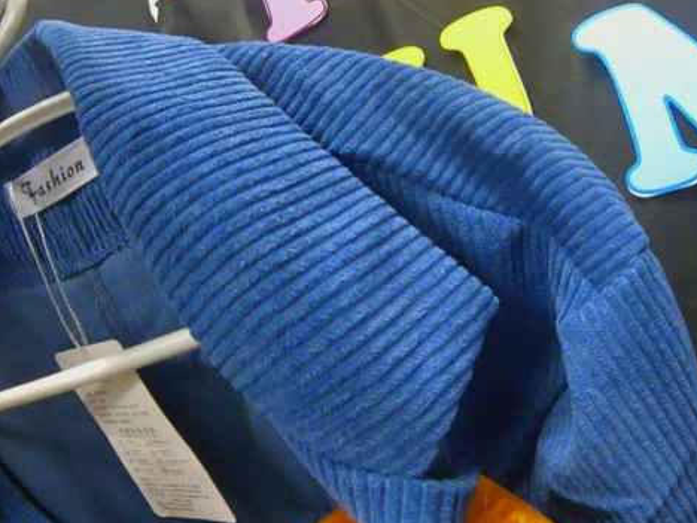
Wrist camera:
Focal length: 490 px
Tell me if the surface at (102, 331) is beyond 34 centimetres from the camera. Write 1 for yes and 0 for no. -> 0
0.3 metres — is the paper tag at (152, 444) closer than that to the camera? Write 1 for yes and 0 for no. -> 1
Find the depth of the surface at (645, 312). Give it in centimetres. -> Somewhere near 9.8 centimetres.
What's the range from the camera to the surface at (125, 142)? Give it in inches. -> It's 3.8 inches away.
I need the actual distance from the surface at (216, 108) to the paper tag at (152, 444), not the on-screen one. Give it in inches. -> My estimate is 5.6 inches.
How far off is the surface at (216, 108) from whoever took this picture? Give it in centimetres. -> Estimated at 10.4 centimetres.
